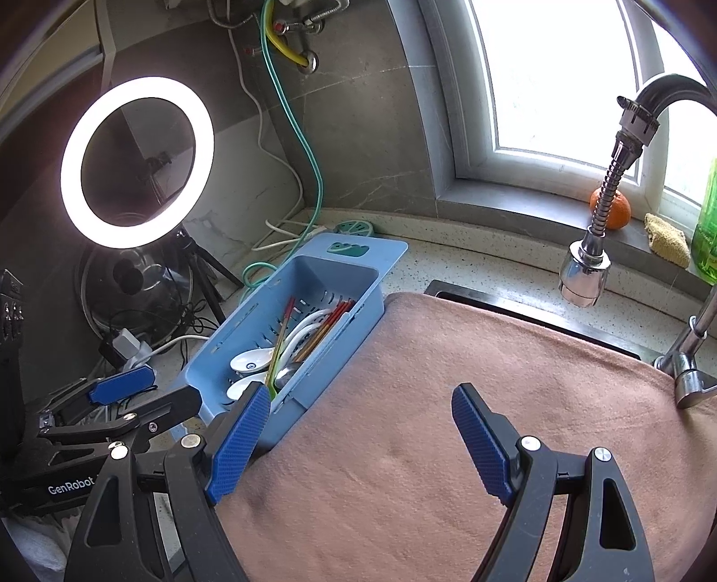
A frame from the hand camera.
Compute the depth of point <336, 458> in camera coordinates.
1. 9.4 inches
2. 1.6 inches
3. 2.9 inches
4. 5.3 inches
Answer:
1
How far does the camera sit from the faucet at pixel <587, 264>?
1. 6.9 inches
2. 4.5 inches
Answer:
1
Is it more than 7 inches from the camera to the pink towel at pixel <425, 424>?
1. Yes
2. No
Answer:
1
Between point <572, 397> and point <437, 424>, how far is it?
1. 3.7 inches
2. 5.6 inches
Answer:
2
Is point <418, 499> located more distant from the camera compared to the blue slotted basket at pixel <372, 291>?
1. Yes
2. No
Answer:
2
